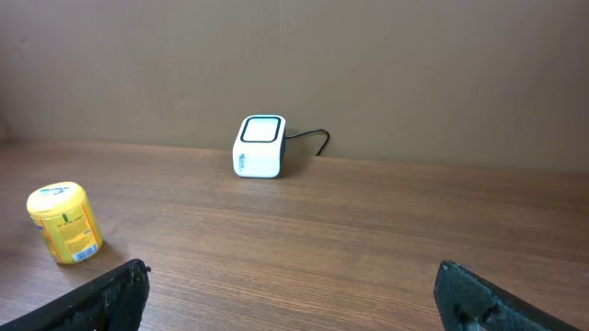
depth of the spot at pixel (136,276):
3.5 in.
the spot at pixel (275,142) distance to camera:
21.7 in.
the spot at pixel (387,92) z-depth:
22.6 in.
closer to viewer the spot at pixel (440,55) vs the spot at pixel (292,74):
The spot at pixel (440,55).
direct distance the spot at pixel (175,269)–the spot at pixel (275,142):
11.0 in.
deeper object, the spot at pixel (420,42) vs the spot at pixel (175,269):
The spot at pixel (420,42).
